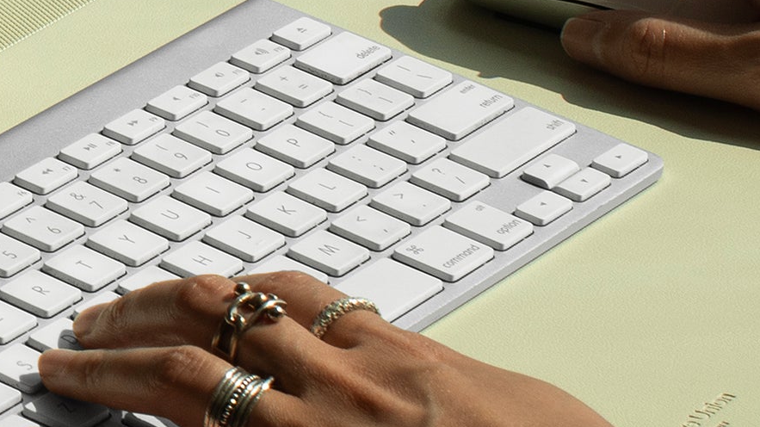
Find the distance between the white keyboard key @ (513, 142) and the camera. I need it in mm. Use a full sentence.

The z-distance from the camera to the white keyboard key @ (513, 142) is 942 millimeters.

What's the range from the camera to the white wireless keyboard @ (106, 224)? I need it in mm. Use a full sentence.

Looking through the camera, the white wireless keyboard @ (106, 224) is about 906 millimeters away.

